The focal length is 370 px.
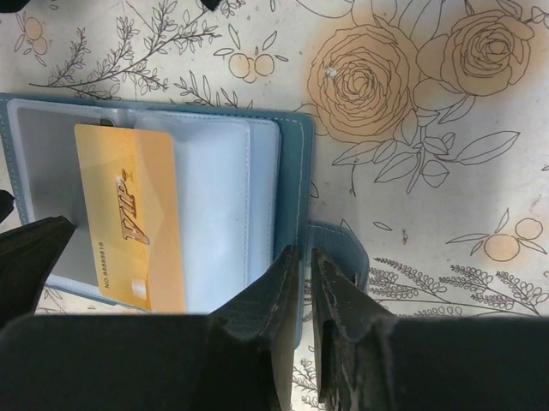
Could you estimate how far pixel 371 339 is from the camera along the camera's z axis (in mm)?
39

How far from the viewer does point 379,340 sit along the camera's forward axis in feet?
0.121

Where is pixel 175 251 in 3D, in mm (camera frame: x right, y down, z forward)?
(-42, 20, 164)

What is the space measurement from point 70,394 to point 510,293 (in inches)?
5.62

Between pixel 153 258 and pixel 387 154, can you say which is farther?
pixel 153 258

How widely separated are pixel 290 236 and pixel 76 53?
126 mm

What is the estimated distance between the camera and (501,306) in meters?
0.131

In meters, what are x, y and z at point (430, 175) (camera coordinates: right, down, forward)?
(0.056, -0.011, 0.129)

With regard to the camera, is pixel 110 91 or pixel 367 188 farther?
pixel 110 91

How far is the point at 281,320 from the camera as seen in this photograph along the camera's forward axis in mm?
90

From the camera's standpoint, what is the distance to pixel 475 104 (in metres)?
0.119

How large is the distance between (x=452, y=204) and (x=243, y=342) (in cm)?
11.0

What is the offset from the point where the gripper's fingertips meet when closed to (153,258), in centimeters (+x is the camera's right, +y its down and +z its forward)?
(-6.6, 0.3, 2.1)

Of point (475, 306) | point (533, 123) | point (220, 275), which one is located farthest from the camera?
point (220, 275)

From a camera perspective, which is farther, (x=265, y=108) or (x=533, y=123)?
(x=265, y=108)

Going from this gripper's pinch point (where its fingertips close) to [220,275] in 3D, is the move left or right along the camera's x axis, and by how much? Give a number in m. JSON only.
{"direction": "left", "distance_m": 0.035}

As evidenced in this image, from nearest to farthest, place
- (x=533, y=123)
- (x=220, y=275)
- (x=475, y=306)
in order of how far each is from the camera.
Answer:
1. (x=533, y=123)
2. (x=475, y=306)
3. (x=220, y=275)

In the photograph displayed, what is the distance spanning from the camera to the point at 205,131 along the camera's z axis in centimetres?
14.6

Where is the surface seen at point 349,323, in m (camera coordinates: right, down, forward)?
(0.015, 0.023, 0.072)

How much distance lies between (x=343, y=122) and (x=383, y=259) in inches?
2.20

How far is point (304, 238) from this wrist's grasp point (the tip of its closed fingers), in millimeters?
7

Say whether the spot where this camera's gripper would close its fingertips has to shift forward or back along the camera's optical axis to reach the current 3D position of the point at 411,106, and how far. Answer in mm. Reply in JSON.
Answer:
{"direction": "back", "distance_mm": 22}

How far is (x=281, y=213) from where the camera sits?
0.151m

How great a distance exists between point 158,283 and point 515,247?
0.148 m

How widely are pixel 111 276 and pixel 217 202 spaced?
73mm

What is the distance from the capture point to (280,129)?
14.3cm

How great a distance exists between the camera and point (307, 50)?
0.135 m
